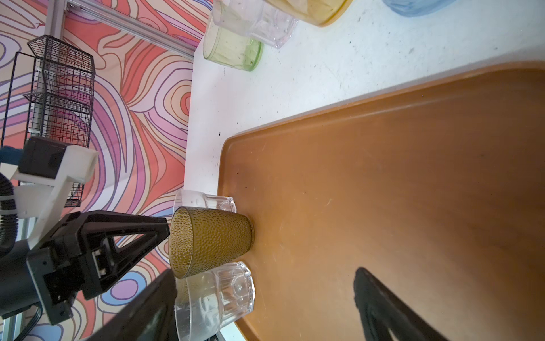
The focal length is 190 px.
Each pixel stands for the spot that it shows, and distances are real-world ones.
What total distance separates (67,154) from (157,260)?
617mm

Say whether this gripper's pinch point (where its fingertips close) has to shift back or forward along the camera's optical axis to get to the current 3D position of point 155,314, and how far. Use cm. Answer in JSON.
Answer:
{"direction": "back", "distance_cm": 1.7}

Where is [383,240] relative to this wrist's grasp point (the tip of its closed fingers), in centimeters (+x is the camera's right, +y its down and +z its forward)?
(9.1, -0.2, 4.6)

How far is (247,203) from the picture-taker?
0.990ft

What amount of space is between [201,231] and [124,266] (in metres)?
0.088

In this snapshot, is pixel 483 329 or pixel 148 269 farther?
pixel 148 269

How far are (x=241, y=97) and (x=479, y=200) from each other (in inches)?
13.07

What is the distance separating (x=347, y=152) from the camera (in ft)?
0.555

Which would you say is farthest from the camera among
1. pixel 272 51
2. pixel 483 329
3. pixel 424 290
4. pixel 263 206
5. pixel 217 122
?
pixel 217 122

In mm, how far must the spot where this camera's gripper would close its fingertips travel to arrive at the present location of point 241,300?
197

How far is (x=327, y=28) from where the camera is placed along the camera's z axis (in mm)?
204

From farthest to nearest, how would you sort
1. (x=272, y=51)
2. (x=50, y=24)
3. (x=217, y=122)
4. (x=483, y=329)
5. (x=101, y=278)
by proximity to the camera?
(x=50, y=24) → (x=217, y=122) → (x=272, y=51) → (x=101, y=278) → (x=483, y=329)

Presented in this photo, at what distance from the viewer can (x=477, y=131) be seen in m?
0.107

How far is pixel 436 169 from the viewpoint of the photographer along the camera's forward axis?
119mm

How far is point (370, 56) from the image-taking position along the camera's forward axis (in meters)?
0.164

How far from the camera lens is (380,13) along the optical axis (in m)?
0.160

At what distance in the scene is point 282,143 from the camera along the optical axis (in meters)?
0.244

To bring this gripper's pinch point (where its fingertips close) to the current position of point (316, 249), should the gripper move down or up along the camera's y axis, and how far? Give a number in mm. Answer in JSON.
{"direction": "down", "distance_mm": 23}

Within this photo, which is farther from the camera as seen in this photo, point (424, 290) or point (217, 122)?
point (217, 122)

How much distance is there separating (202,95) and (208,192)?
28.2cm

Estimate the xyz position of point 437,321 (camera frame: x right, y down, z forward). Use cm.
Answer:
(10.5, 8.4, 11.3)

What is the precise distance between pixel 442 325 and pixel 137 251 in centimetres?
27.0

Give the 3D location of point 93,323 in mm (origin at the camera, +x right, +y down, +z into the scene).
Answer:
(-504, 432, 571)

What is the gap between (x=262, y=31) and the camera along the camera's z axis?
0.239m

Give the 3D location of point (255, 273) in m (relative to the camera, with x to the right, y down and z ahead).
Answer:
(-0.008, 0.136, 0.269)

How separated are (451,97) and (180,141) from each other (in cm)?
74.8

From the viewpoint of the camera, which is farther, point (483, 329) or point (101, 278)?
point (101, 278)
